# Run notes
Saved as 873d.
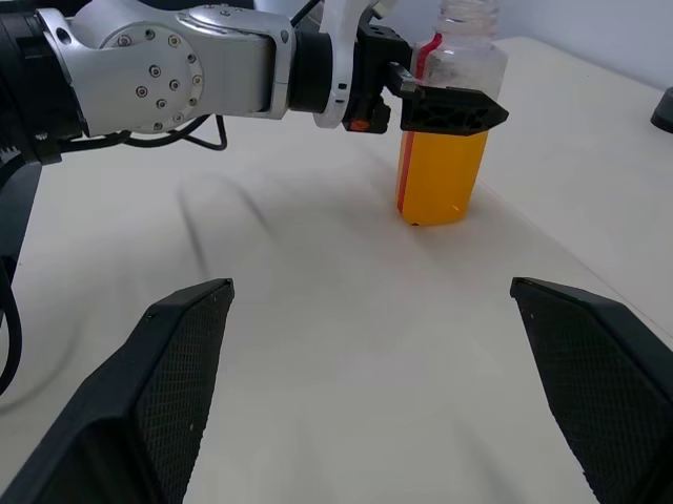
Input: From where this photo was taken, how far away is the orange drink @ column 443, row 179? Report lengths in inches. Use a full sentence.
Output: The range from the camera to the orange drink @ column 443, row 179 is 11.8 inches.
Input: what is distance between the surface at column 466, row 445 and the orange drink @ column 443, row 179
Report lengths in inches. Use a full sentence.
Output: The direct distance between the surface at column 466, row 445 and the orange drink @ column 443, row 179 works out to 7.0 inches.
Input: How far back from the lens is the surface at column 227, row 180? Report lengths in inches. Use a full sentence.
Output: Relative to the camera, the surface at column 227, row 180 sits at a depth of 14.9 inches.
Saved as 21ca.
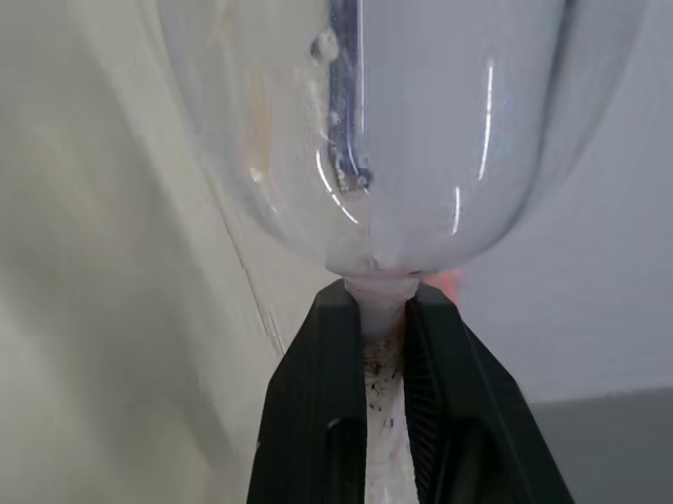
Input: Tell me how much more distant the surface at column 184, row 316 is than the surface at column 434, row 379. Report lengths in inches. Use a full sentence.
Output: In this image, the surface at column 184, row 316 is behind the surface at column 434, row 379 by roughly 3.1 inches.
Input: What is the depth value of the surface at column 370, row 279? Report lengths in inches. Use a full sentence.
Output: The surface at column 370, row 279 has a depth from the camera of 3.0 inches.
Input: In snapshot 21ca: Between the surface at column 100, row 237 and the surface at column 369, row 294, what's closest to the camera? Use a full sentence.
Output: Measured from the camera, the closer of the surface at column 100, row 237 and the surface at column 369, row 294 is the surface at column 369, row 294.
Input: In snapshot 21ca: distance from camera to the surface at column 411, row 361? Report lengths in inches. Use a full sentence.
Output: The scene depth at the surface at column 411, row 361 is 3.1 inches.
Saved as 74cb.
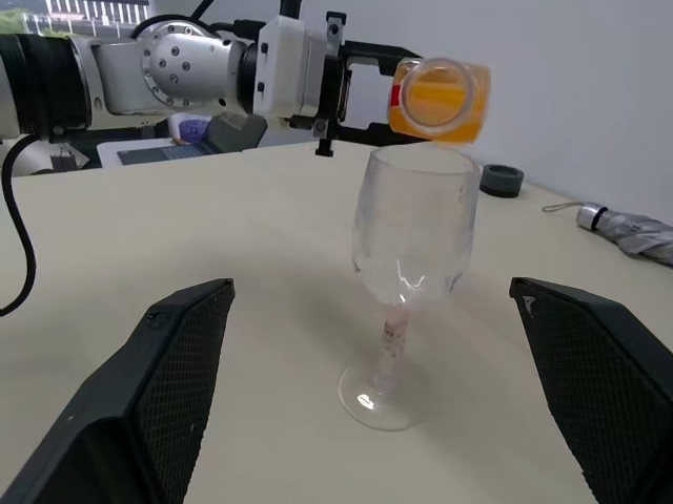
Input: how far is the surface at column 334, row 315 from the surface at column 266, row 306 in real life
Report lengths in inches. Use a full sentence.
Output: As the crow flies, the surface at column 266, row 306 to the surface at column 334, row 315 is 2.5 inches.
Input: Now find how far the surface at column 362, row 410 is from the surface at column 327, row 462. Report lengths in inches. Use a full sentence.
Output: The distance of the surface at column 327, row 462 from the surface at column 362, row 410 is about 1.8 inches.
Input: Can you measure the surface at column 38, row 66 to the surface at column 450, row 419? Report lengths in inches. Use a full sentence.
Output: The Euclidean distance from the surface at column 38, row 66 to the surface at column 450, row 419 measures 13.5 inches.
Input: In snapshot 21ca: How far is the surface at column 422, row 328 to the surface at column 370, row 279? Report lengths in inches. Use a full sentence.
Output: The 3D distance between the surface at column 422, row 328 and the surface at column 370, row 279 comes to 0.5 inches.
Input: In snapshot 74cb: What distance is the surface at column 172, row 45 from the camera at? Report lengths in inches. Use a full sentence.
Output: The surface at column 172, row 45 has a depth from the camera of 10.3 inches.
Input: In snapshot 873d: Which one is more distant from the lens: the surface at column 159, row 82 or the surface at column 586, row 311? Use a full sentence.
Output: Given the surface at column 159, row 82 and the surface at column 586, row 311, the farther one from the lens is the surface at column 159, row 82.
